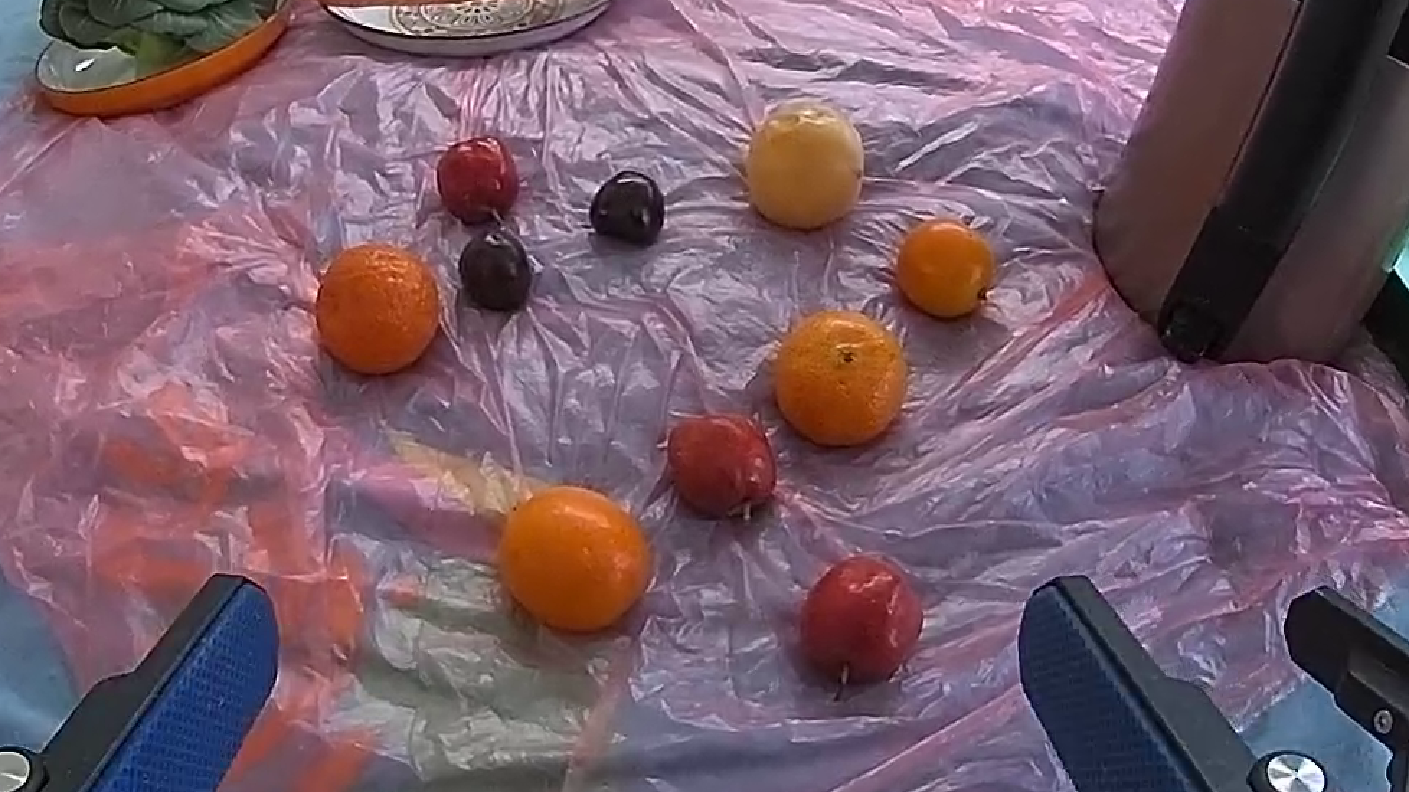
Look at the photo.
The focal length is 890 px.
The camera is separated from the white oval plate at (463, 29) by 466 mm.
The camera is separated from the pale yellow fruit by 342 mm.
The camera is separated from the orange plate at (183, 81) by 421 mm.
